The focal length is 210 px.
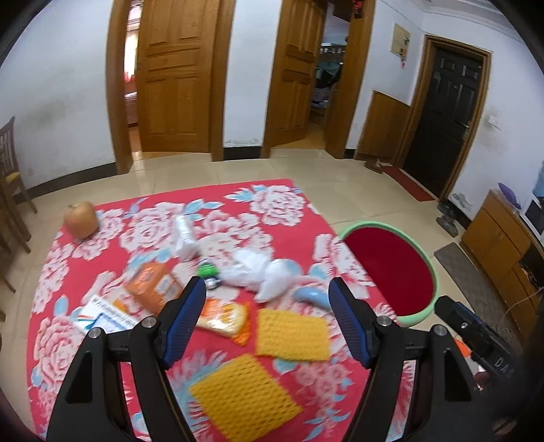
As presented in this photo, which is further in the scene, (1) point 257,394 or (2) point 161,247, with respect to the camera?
(2) point 161,247

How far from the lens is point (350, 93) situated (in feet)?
5.646

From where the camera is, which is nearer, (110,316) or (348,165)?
(110,316)

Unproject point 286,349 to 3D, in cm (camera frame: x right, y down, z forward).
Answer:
(1.8, 13.2, 19.2)

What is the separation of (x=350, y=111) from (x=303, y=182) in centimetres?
105.9

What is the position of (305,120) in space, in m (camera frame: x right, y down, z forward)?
(0.453, -1.319, 2.392)

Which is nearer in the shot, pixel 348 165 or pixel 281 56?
pixel 281 56

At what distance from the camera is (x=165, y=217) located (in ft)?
1.132

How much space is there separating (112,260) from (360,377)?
378 mm

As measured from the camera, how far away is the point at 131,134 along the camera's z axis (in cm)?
208.5

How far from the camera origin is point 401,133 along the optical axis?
2.149 meters

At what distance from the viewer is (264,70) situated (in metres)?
1.352

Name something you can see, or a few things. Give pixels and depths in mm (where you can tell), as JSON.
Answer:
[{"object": "counter", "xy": [289, 204], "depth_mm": 417}, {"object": "apple", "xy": [81, 219]}]

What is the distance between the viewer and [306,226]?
1.212ft

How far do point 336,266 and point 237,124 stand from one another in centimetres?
164.9

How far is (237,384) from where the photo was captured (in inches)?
6.10

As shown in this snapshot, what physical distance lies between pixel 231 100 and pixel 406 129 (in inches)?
86.55

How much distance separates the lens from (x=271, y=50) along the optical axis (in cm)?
123.8
